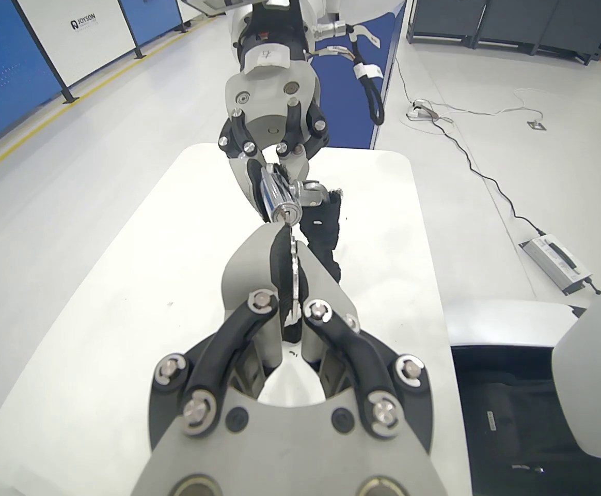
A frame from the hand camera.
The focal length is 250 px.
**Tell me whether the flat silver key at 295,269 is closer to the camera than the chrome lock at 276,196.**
Yes

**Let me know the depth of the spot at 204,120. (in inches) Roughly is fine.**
Around 82 in

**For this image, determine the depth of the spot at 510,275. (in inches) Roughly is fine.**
Around 42 in

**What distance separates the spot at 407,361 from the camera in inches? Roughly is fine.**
Around 3 in

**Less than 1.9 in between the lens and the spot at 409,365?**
No

